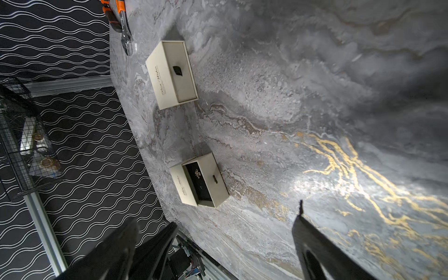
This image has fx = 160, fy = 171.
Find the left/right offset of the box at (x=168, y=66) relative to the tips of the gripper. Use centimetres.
6.7 centimetres left, more or less.
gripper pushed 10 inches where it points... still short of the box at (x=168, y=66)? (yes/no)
no
